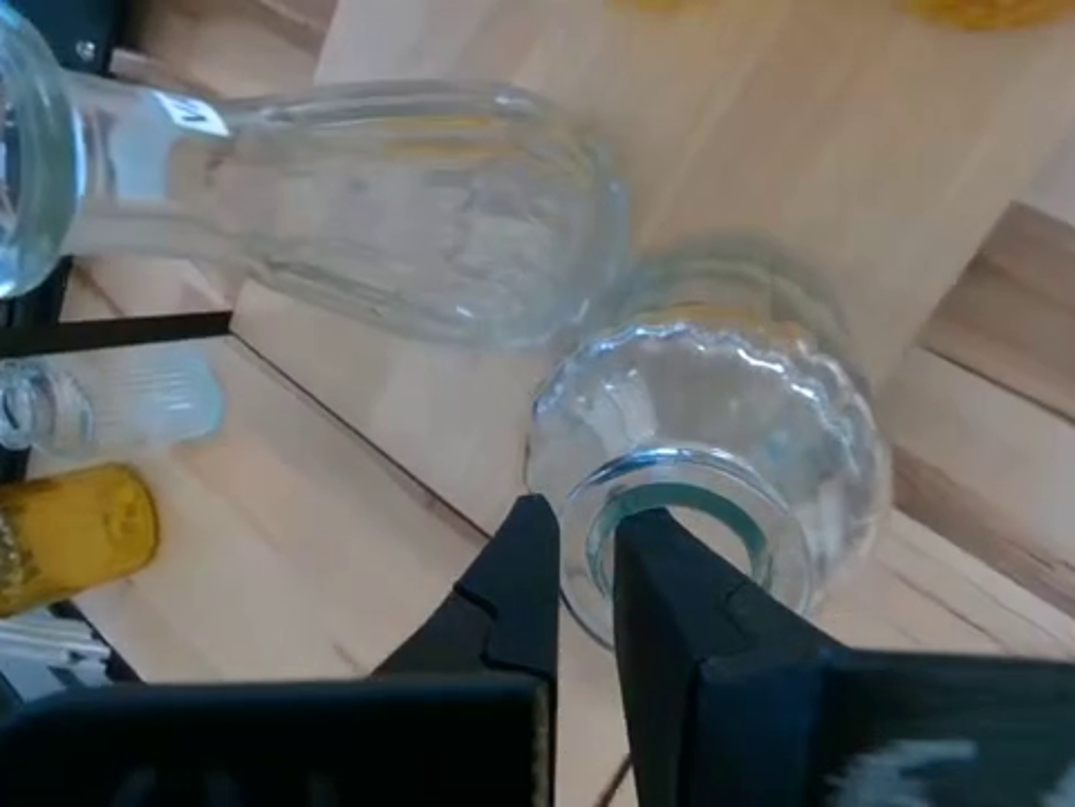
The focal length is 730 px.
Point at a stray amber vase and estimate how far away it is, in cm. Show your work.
Position in the image: (50, 536)
Edges: (16, 483), (52, 601)
Apparent size = √((52 - 16)² + (601 - 483)²) = 123 px
True size ≈ 5.9 cm
Depth = focal length × true size / apparent size = 730 × 5.9 / 123 = 35.0 cm
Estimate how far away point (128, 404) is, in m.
0.32
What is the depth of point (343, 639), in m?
0.33
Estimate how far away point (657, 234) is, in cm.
19.3
